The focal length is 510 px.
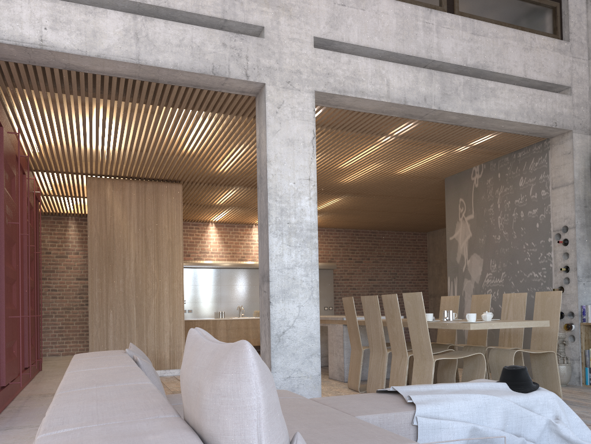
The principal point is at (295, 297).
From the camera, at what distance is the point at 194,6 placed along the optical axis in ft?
15.4

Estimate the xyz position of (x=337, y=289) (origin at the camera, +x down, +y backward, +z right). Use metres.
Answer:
(-0.25, -13.96, 1.17)

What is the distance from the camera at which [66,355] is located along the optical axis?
449 inches

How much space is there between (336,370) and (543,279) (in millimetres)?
3120

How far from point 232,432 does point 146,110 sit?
5.38m

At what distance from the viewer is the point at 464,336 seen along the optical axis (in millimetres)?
8383

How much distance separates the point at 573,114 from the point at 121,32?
5482 mm

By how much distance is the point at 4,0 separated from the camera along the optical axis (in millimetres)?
4127

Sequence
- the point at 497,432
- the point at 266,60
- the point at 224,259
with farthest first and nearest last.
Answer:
the point at 224,259 > the point at 266,60 > the point at 497,432

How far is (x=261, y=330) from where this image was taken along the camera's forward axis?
5.14 metres

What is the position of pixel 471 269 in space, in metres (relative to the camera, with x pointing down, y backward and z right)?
(-0.47, -8.22, 2.85)

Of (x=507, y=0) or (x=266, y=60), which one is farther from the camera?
(x=507, y=0)

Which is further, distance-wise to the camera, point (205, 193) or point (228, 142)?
point (205, 193)

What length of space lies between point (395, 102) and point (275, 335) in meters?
2.85

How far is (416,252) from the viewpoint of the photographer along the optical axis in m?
15.0

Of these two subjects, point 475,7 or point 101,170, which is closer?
point 475,7

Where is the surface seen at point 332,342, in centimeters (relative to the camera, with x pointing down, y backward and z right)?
(65, -748, 54)

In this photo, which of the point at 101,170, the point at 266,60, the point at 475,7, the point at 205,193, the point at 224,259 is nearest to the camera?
the point at 266,60

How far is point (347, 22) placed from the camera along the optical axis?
209 inches

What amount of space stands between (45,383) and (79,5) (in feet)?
15.7

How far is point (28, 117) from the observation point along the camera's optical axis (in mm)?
5670

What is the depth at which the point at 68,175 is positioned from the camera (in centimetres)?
814

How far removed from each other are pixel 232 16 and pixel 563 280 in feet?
16.7
